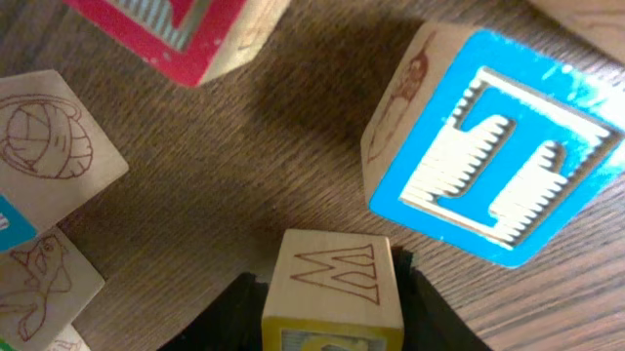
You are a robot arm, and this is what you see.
**What distance separates the red block @ (186, 28) from the camera? Use a full sentence.**
The camera sees the red block @ (186, 28) at a depth of 4.3 cm.

**How far is pixel (49, 118) located from pixel (303, 311)? Use a full sentence.**
Between pixel (49, 118) and pixel (303, 311), the distance is 7.2 cm.

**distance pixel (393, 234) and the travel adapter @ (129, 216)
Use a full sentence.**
I can't spot any travel adapter.

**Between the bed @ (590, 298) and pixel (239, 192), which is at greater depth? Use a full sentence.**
There isn't a bed in this view.

**Between pixel (388, 33) and pixel (231, 203), which is further from where the shot was taken? Use a full sentence.**
Comparing how far pixel (231, 203) and pixel (388, 33) are from the camera, the farther is pixel (231, 203).

